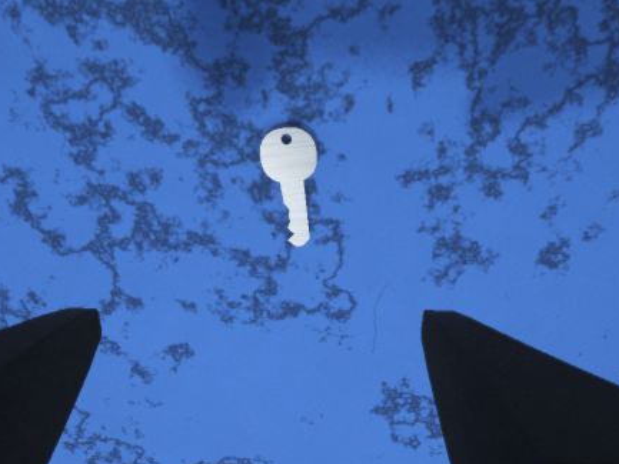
- far object the key at (x=290, y=173) vs the point at (x=245, y=319): The point at (x=245, y=319)
- range the key at (x=290, y=173) to the point at (x=501, y=197): 0.08 m
- the point at (x=501, y=197) observed depth: 0.18 m
